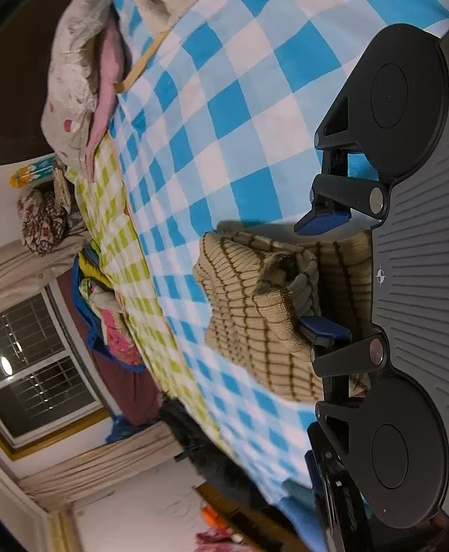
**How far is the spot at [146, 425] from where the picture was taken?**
Estimated at 2.15 m.

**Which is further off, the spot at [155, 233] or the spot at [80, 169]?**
The spot at [80, 169], it's more distant.

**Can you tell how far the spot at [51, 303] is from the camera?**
Close to 1.86 m.

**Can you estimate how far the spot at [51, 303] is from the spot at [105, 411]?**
Roughly 1.20 m in a straight line.

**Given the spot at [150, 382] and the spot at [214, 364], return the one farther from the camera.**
Probably the spot at [150, 382].

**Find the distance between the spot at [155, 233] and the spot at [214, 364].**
Just about 0.32 m.

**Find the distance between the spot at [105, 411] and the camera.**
2.11 m or so.

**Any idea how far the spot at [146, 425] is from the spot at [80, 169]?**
2.38 m or so.

